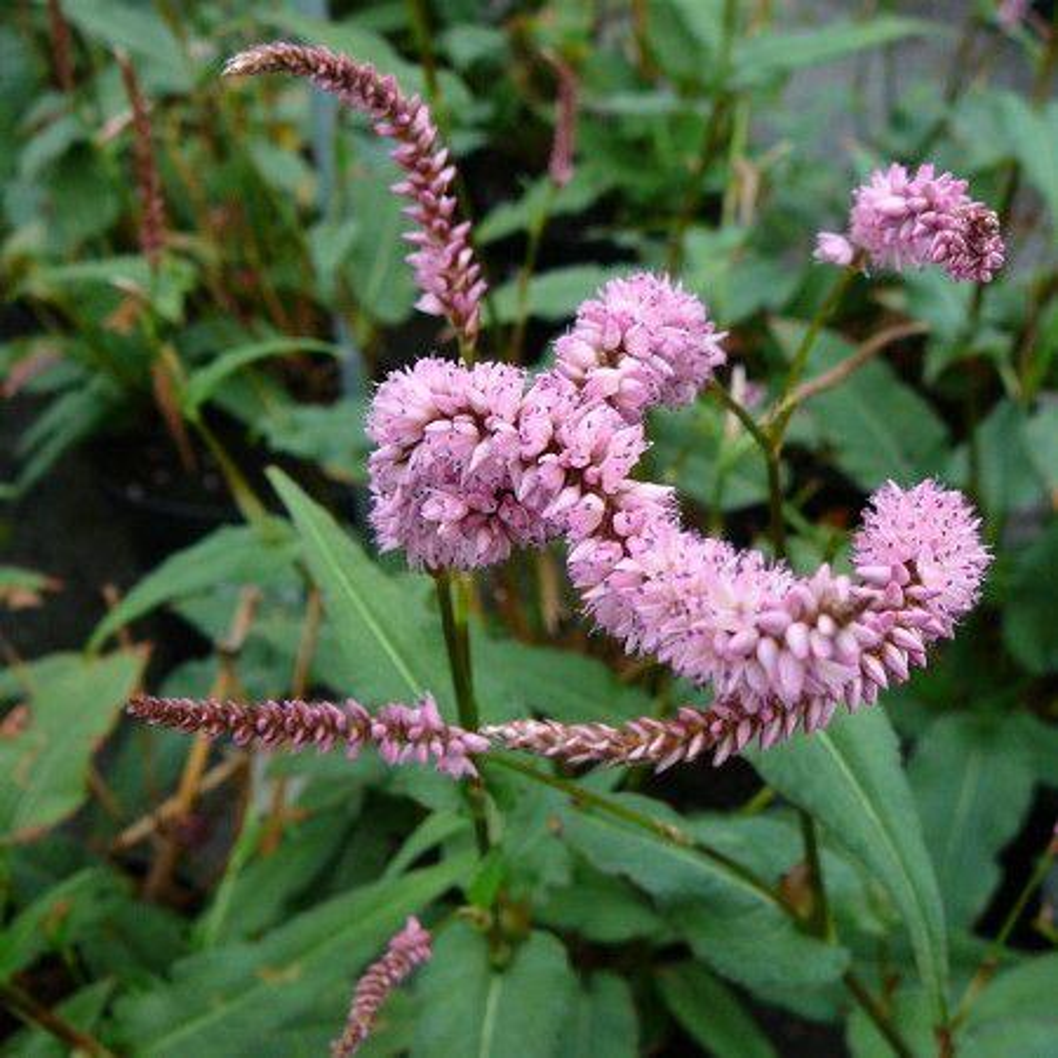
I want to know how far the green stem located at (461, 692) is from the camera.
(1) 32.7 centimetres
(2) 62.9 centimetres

1

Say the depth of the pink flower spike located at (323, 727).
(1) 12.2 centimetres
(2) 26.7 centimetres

2

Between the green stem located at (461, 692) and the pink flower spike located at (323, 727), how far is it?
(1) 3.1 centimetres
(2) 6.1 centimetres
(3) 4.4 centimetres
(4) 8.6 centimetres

2

